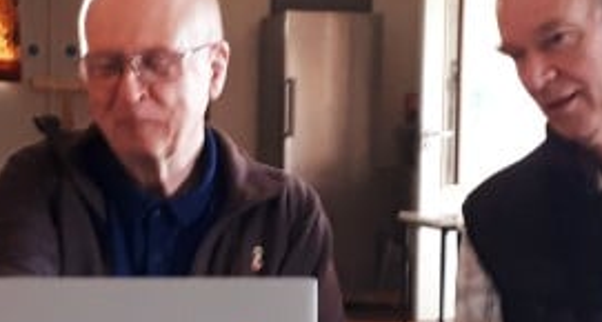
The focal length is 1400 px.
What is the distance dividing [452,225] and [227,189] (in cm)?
388

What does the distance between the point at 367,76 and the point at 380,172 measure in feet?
1.90

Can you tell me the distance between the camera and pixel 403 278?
7.26m

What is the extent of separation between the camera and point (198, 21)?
5.20 ft

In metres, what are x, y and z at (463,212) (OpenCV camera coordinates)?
(0.20, 0.06, 1.76)

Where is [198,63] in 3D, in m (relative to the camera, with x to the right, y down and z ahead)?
(-0.12, -0.11, 1.59)

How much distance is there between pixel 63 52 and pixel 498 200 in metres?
6.20

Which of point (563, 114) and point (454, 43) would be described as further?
point (454, 43)

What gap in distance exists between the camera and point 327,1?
26.4ft

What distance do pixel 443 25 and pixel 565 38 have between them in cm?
545

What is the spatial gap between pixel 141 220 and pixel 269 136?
6345mm

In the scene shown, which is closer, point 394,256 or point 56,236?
point 56,236

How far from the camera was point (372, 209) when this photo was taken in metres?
8.04

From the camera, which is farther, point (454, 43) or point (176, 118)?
point (454, 43)

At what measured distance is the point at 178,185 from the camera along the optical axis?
64.8 inches

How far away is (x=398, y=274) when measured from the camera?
8.01 m

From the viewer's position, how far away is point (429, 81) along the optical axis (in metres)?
7.08

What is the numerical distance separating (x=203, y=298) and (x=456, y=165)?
6.33 meters

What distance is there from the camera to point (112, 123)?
5.25ft

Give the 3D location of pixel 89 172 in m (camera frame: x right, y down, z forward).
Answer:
(-0.25, 0.01, 1.65)

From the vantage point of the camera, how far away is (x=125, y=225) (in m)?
1.63
